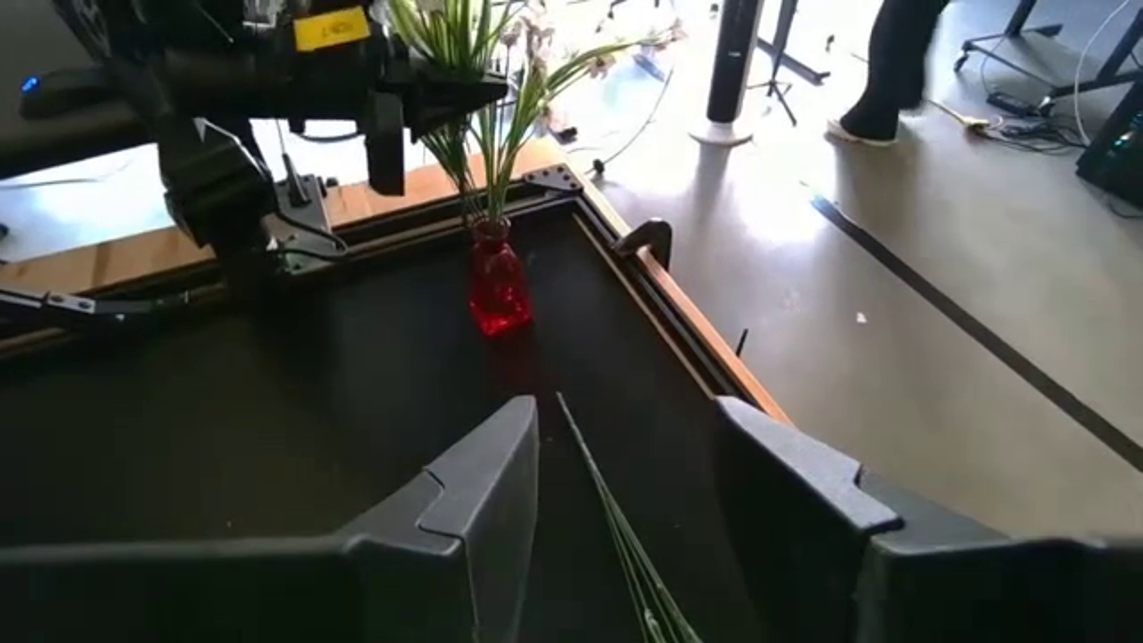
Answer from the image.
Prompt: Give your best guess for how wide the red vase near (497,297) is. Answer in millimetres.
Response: 51 mm

